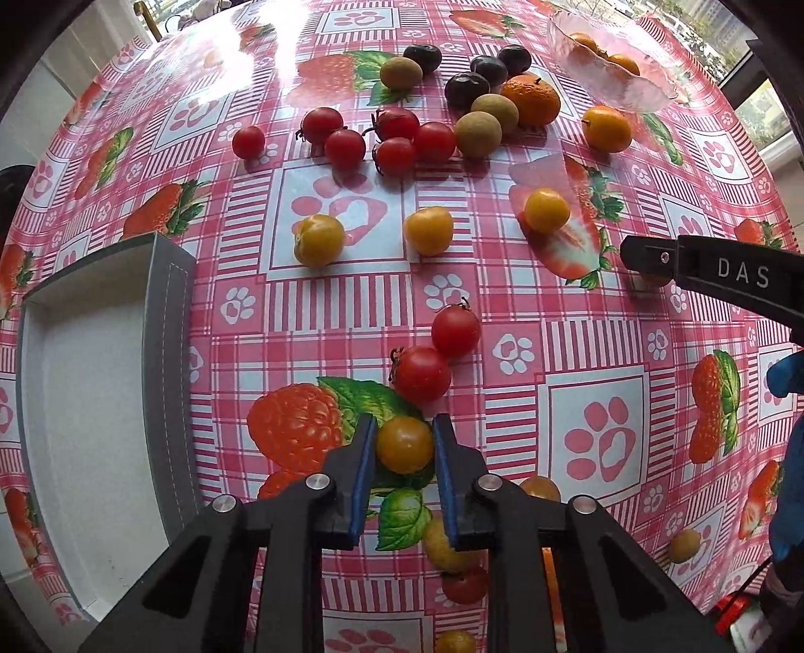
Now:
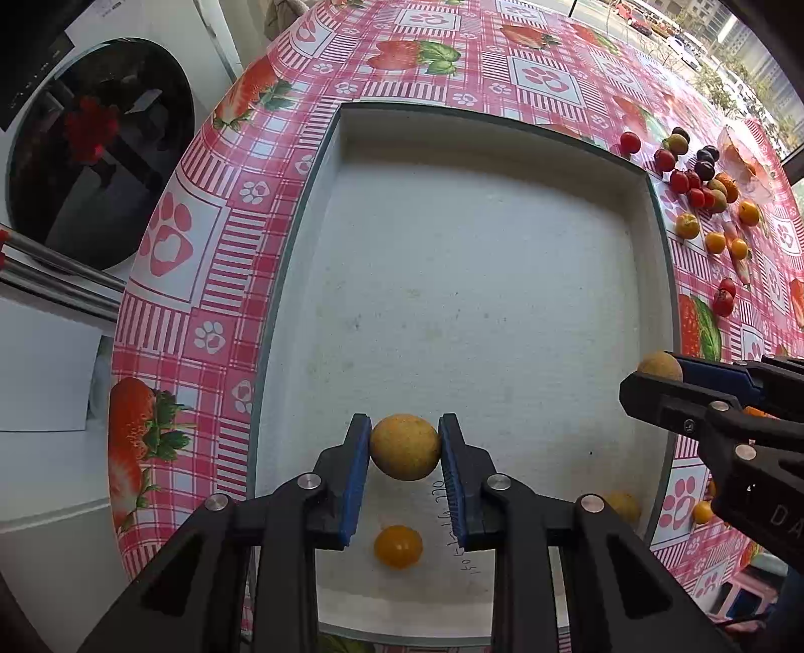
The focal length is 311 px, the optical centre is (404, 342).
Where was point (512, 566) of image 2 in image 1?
on the gripper
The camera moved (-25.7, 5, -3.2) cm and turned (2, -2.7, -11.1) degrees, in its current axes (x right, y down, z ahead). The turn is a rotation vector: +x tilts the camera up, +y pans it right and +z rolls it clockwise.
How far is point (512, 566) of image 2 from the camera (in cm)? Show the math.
In image 1: it moves with the camera, so can't triangulate
Estimated depth ≈ 5.0 cm
